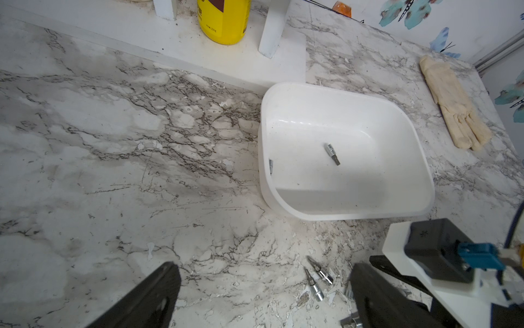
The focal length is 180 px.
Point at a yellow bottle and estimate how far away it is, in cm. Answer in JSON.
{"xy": [222, 15], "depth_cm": 24.3}
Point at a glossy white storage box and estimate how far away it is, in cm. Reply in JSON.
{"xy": [381, 181], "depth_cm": 30.9}
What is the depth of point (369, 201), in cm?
28.8
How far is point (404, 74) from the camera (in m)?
0.441
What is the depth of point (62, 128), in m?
0.202
